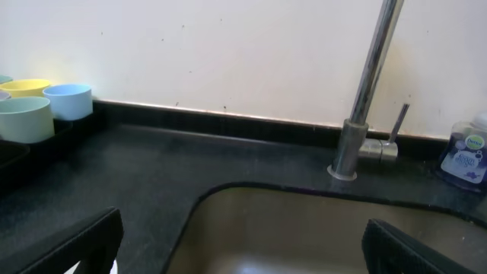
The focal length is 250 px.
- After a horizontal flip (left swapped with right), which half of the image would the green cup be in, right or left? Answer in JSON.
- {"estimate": "right"}
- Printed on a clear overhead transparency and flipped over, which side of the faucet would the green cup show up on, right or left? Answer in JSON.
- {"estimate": "right"}
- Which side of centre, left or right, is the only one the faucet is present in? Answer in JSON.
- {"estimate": "right"}
